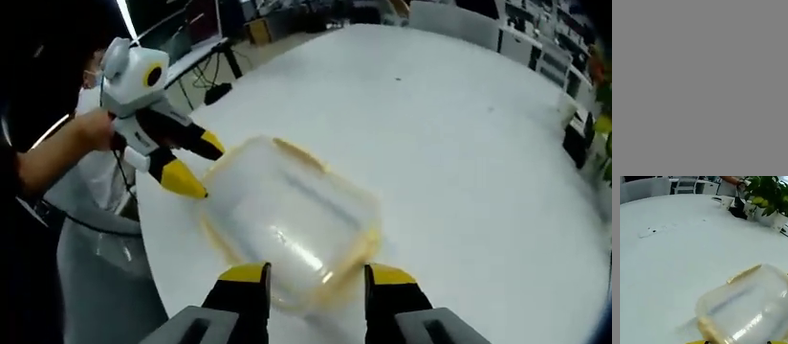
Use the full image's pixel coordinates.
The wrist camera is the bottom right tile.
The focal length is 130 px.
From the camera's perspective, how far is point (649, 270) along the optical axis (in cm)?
25.7

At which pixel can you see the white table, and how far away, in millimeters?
(640, 274), 246 millimeters

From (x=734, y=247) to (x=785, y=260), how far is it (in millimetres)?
202

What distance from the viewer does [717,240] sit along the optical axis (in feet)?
1.28

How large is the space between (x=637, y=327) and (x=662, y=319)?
0.160 feet

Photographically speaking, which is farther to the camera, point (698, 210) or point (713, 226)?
point (698, 210)

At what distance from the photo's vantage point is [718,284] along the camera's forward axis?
25.2cm

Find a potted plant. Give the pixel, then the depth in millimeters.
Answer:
(775, 194), 500 millimeters

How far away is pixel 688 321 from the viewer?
0.18 m

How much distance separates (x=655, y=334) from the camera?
158 mm

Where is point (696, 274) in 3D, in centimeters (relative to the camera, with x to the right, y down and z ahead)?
(-1.5, 3.1, 26.5)

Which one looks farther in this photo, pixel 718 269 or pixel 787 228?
pixel 787 228

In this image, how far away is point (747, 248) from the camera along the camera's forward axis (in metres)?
0.39

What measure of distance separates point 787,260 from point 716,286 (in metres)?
0.31

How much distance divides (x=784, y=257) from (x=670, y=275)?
0.40m

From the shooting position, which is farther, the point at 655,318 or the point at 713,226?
the point at 713,226

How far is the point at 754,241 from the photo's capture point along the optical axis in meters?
0.44

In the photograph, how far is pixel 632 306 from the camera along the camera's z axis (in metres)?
0.19

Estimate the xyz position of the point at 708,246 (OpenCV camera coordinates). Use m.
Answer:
(0.012, -0.039, 0.357)
